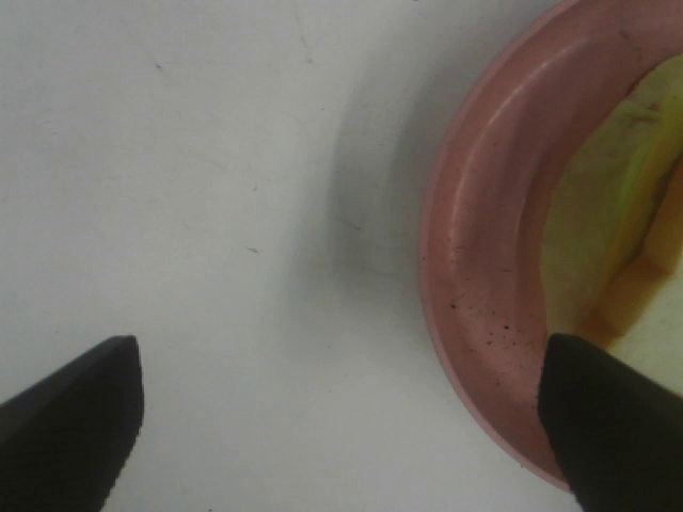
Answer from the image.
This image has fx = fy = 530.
* **camera depth of point <671, 469> (inches):** 3.1
* **camera depth of point <257, 418> (inches):** 9.2
* **camera depth of point <64, 169> (inches):** 8.5
* **camera depth of point <581, 460> (inches):** 4.1
* **camera depth of point <375, 292> (inches):** 9.0
* **camera depth of point <412, 364> (inches):** 9.2
* **lens-to-point <590, 412> distance (inches):** 4.0
* **3D distance between point <375, 292> and point <64, 169> (inches):** 5.4
